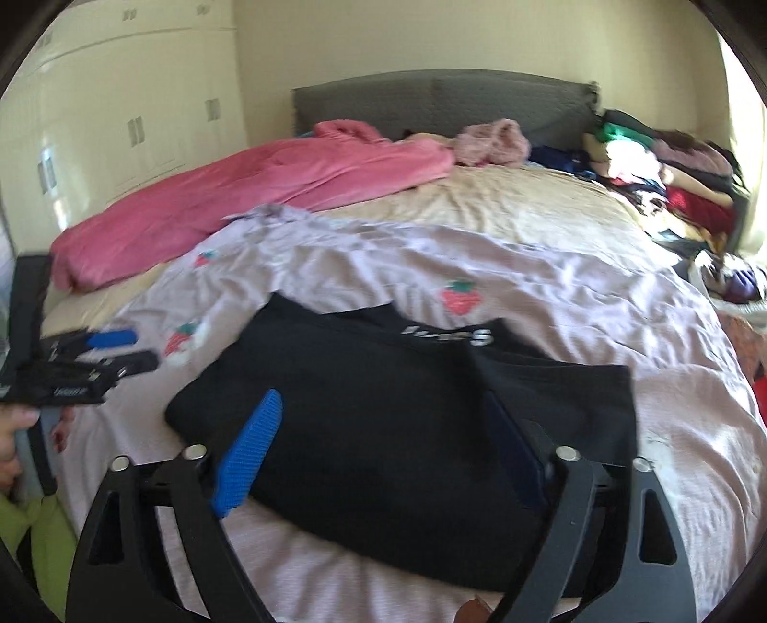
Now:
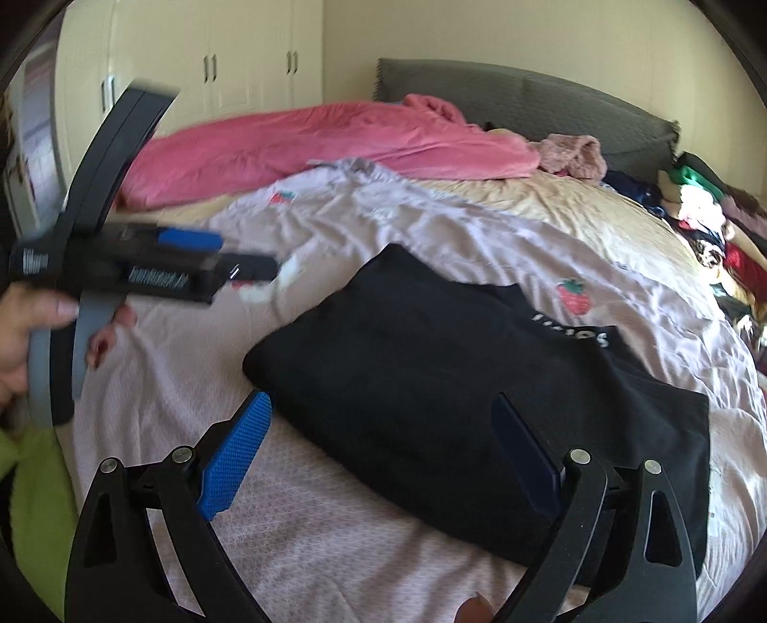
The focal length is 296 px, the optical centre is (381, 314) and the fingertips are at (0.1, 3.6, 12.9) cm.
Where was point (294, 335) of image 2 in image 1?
[196, 389]
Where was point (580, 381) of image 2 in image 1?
[443, 387]
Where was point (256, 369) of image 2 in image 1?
[173, 420]
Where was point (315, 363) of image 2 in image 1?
[210, 409]
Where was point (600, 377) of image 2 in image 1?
[465, 380]
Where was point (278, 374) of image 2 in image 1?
[187, 423]
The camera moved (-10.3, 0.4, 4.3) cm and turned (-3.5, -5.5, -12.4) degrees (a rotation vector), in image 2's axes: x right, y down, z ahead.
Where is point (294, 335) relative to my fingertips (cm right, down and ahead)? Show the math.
Match in image 1: (196, 389)
Lens distortion: too large to triangulate
Depth ≈ 23.0 cm
Right of the camera ≈ -7.0 cm
Down from the camera ≈ 1.6 cm
Offset = (right, down, depth) - fingertips = (-7.0, 1.6, 23.0) - (0.1, 3.6, 12.9) = (-7.1, -2.0, 10.1) cm
Between the fingers? no
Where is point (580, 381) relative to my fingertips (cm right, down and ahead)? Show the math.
Match in image 1: (443, 387)
Lens distortion: too large to triangulate
Depth ≈ 20.3 cm
Right of the camera ≈ 16.9 cm
Down from the camera ≈ 5.6 cm
Offset = (right, down, depth) - fingertips = (16.9, 5.6, 20.3) - (0.1, 3.6, 12.9) = (16.8, 2.0, 7.4) cm
Between the fingers? no
